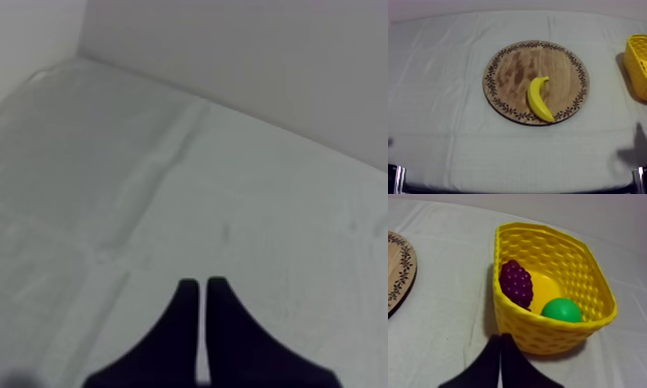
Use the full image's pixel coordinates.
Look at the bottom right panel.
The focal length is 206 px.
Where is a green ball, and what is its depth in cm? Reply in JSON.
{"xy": [561, 310], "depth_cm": 30.3}
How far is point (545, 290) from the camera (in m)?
0.398
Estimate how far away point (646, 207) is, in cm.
54.4
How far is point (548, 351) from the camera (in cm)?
27.6
